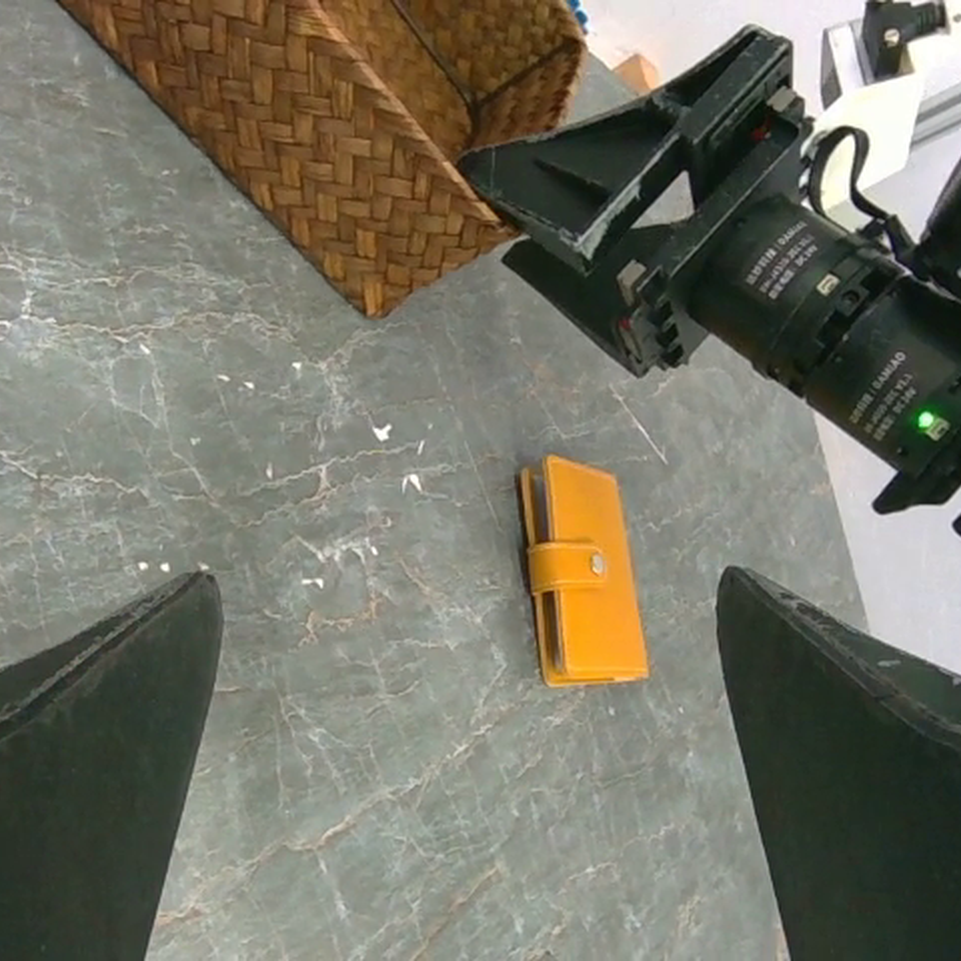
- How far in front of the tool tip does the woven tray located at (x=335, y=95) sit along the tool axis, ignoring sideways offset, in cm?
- 21 centimeters
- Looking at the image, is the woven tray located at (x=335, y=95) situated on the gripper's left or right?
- Left
